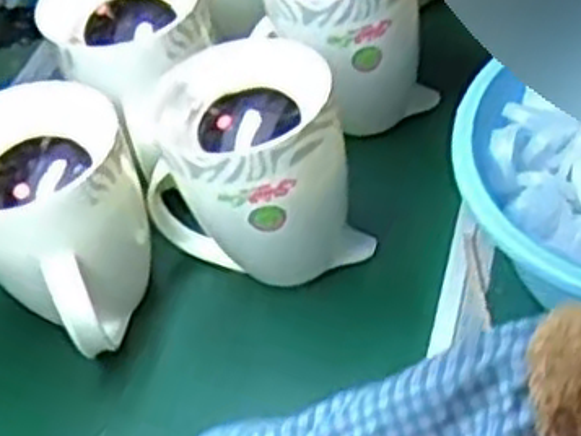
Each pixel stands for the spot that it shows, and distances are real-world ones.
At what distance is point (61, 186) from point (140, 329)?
7.41 inches

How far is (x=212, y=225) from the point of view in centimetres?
88.5

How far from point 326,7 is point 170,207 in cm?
23.9

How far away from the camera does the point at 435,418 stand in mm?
369

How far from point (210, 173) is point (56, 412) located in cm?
24.1

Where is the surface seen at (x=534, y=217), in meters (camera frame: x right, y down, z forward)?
(0.200, -0.001, 0.816)

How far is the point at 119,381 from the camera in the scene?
92.4cm

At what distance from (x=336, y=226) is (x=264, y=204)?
108 mm

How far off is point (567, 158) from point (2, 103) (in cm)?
47.1

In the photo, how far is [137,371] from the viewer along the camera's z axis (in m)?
0.935

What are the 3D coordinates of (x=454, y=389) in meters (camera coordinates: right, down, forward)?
(0.060, 0.063, 0.367)

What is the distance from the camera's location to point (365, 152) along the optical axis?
1.079 m

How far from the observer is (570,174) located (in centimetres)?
85.8

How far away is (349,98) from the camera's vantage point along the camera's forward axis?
1025 millimetres

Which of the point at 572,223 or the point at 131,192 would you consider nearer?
the point at 572,223

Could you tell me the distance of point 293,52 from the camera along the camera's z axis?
2.928 feet

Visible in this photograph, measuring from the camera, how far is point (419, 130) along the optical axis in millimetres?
1101

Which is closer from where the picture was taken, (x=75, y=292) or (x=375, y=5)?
(x=75, y=292)

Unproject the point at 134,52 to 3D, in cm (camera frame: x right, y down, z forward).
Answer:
(-13.8, -15.0, 97.5)

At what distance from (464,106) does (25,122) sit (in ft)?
1.188
